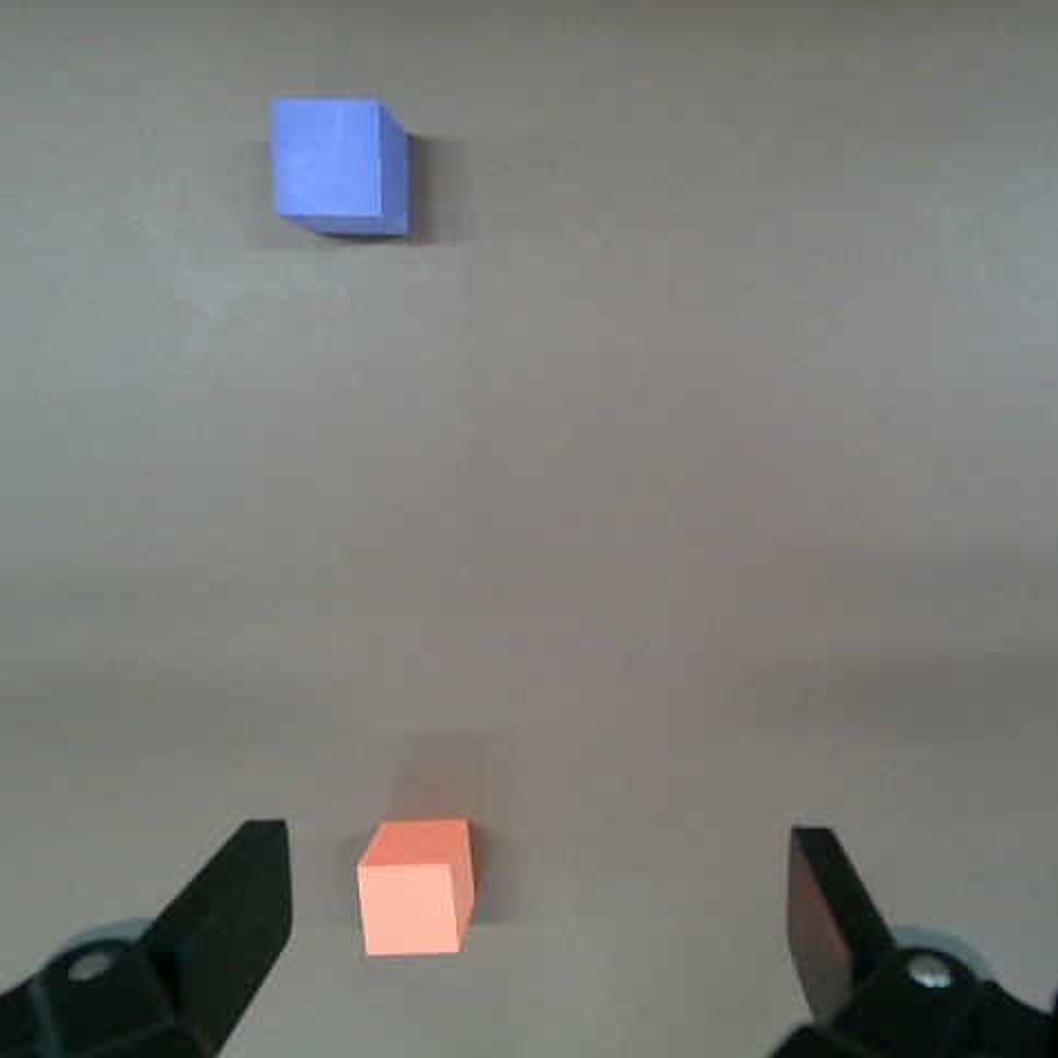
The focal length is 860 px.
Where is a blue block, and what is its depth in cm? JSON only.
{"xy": [340, 148], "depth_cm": 45.4}
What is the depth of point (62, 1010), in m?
0.098
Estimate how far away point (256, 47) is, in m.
0.507
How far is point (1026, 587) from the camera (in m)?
0.561
